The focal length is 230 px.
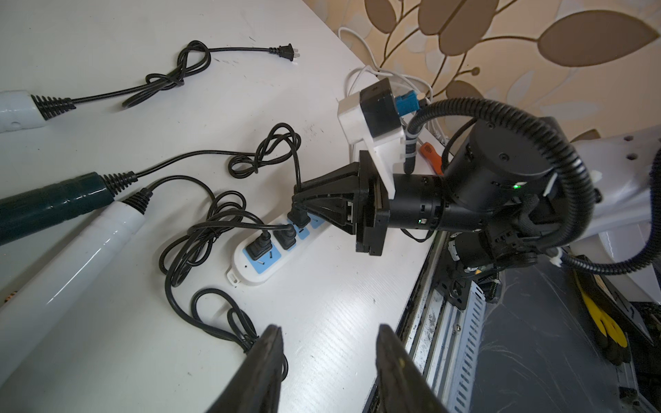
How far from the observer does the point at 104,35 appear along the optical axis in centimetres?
32.2

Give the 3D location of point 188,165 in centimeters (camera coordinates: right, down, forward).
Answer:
(-18.4, -4.9, 30.2)

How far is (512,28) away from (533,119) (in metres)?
0.510

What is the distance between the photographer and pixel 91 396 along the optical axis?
19.5 cm

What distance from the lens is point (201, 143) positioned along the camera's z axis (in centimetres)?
32.1

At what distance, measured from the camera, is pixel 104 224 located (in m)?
0.217

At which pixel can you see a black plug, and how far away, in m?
[299,218], 0.291 m

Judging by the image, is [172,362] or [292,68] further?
[292,68]

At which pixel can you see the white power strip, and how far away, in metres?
(258, 272), 0.271 metres

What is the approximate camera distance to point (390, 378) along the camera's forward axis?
7.3 centimetres

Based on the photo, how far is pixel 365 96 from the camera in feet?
0.581

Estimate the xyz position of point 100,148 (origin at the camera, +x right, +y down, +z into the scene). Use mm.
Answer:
(-266, -62, 267)

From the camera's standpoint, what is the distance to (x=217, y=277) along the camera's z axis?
0.876ft

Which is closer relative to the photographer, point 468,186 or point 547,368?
point 468,186

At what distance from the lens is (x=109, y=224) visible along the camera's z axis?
22.0 cm

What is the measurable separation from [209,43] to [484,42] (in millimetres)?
544

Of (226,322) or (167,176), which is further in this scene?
(167,176)

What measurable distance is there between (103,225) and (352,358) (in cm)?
30.4

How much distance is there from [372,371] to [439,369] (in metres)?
0.112
